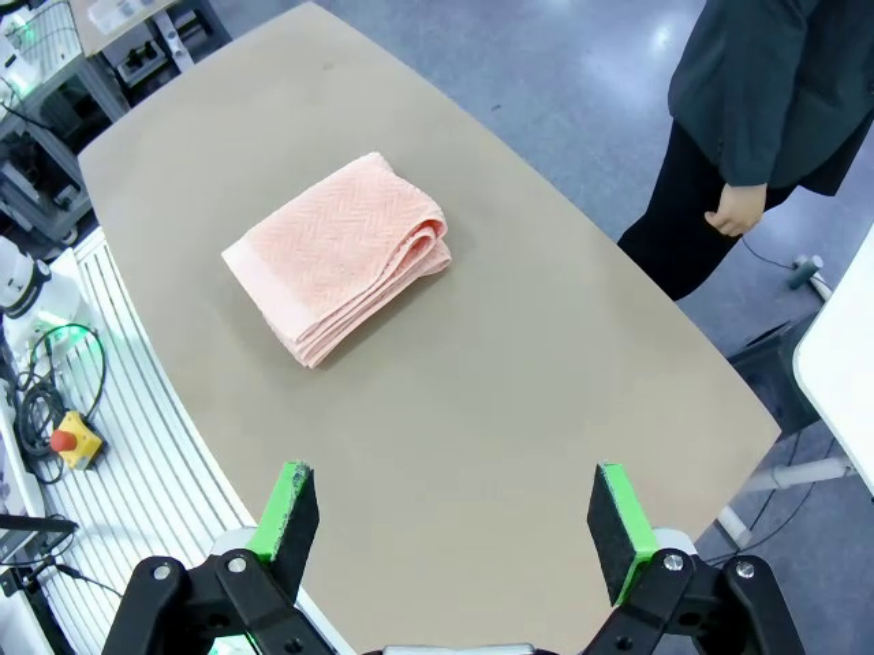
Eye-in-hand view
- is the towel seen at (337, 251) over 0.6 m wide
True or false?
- false
